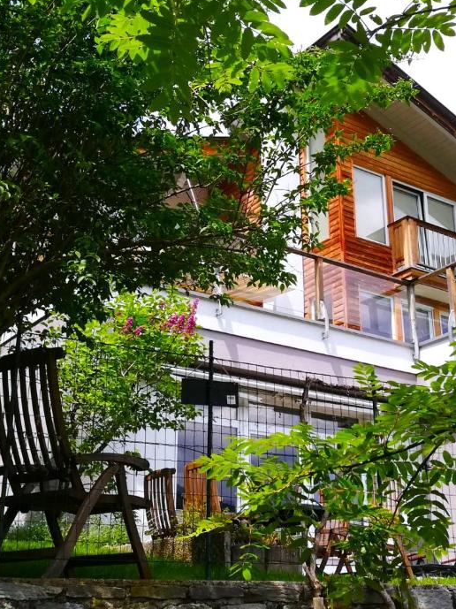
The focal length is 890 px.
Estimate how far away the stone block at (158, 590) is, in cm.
518.0
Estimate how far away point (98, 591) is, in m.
4.95
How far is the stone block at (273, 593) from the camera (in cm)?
561.7
